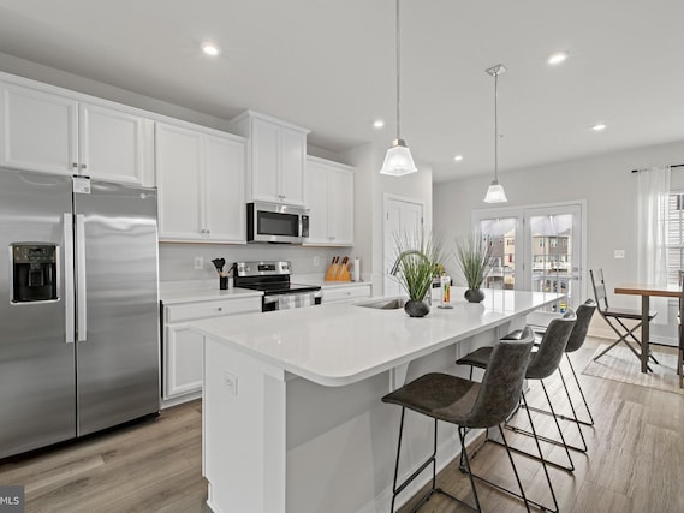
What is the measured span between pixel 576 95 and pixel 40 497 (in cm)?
482

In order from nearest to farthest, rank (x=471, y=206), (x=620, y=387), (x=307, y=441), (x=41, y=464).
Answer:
(x=307, y=441) → (x=41, y=464) → (x=620, y=387) → (x=471, y=206)

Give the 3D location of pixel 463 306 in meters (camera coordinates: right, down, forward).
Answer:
(0.81, 0.34, 2.37)

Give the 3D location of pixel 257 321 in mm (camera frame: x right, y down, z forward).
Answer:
(-435, 332, 1739)

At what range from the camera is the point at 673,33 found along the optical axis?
2.38m

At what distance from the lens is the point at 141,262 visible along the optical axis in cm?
240

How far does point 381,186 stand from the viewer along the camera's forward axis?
4689mm

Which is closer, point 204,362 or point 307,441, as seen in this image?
point 307,441

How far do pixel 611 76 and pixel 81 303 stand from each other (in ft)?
14.3

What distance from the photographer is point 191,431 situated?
2367mm

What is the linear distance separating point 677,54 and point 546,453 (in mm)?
2969

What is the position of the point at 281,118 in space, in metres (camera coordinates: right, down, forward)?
(-0.65, -1.48, 3.65)

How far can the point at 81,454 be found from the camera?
2.06 m

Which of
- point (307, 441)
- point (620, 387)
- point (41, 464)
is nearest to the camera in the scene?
point (307, 441)

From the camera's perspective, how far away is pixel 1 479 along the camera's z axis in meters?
1.79

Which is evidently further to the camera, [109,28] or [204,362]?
[109,28]

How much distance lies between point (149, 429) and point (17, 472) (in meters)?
0.70

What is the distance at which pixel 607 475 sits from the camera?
2.01 meters

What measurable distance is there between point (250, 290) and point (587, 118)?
13.0 ft

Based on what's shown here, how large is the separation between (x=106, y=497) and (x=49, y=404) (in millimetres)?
764

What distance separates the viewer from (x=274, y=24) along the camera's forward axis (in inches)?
85.6

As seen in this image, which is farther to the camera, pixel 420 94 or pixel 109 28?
pixel 420 94

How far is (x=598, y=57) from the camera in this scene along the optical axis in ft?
8.62
